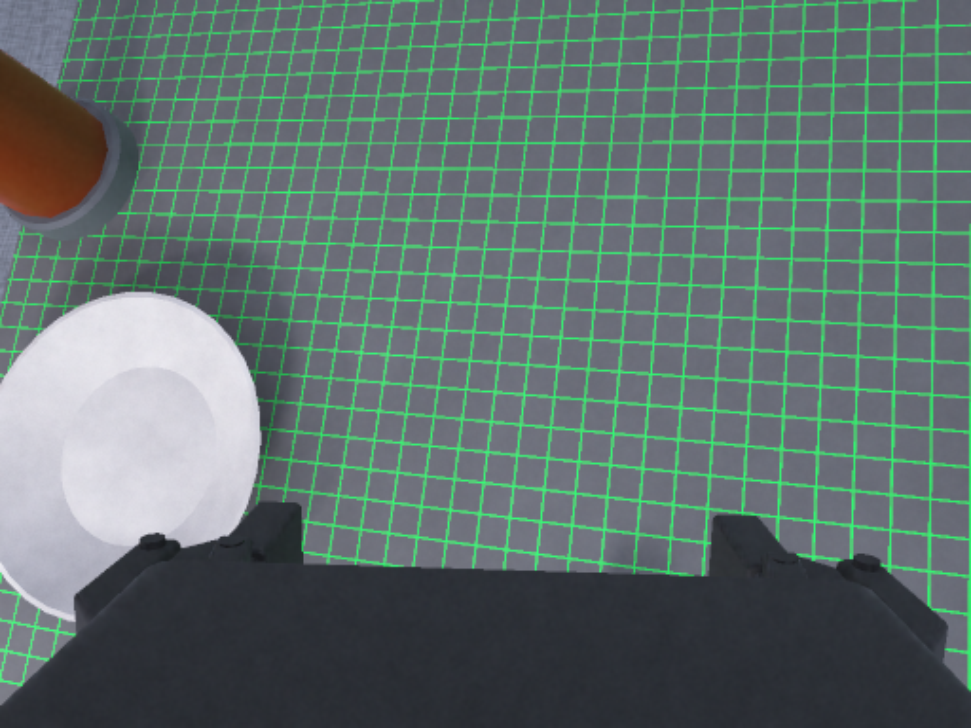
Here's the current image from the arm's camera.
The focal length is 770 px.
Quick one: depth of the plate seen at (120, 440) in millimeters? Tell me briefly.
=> I'd say 440 millimeters.
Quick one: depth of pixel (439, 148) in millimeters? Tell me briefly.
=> I'd say 435 millimeters.
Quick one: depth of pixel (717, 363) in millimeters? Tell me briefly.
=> I'd say 372 millimeters.
